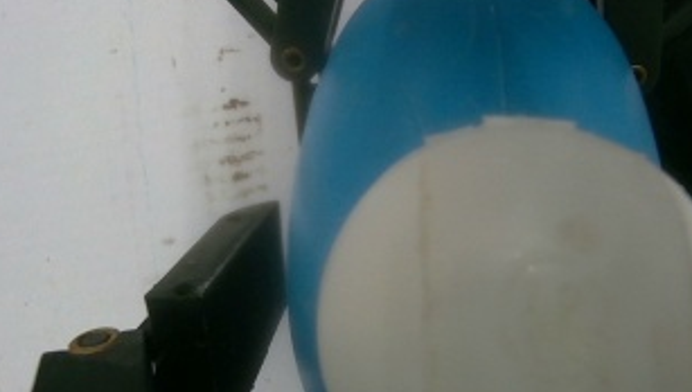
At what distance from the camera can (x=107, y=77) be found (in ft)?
1.080

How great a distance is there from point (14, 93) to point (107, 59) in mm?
64

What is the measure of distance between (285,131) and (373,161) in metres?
0.239

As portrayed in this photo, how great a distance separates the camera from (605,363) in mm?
49

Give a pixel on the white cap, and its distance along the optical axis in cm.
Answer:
(526, 309), 5.0 cm

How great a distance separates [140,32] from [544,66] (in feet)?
1.039

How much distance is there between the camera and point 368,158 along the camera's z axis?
81 millimetres

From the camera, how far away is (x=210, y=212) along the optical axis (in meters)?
0.316

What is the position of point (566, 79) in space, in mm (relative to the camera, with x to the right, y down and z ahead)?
(32, -17, 68)

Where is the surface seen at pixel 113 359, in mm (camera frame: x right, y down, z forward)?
(-33, 23, 72)

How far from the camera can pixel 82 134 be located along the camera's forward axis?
329mm

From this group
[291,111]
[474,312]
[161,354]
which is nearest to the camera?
[474,312]

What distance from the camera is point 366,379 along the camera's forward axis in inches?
2.26

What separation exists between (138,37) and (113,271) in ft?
0.490

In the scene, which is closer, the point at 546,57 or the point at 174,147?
the point at 546,57

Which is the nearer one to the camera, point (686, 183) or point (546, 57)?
point (546, 57)

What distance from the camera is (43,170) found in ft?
1.088

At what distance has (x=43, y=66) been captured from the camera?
0.335 meters
